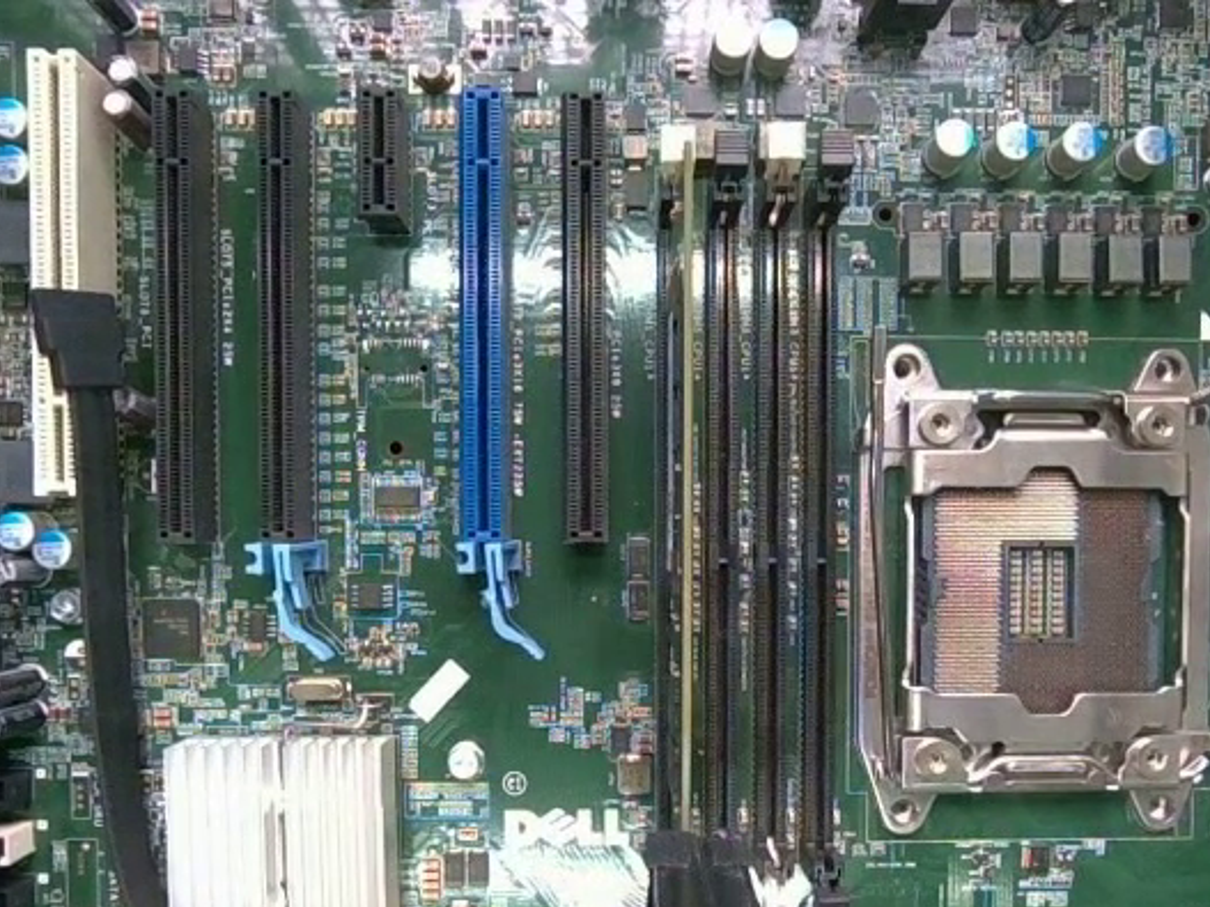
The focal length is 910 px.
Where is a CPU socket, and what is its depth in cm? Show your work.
Position in the image: (1032, 607)
Opposite edges: (1033, 394), (1037, 792)
Span in the image = √((1037 - 1033)² + (792 - 394)²) = 398 px
Physical span ≈ 8.3 cm
Depth = focal length × physical span / span in the image = 910 × 8.3 / 398 = 19.0 cm
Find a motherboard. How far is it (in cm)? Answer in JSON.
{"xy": [660, 414], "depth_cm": 18.9}
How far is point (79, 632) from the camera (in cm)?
19.0
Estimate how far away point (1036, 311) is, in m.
0.19
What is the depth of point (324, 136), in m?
0.19
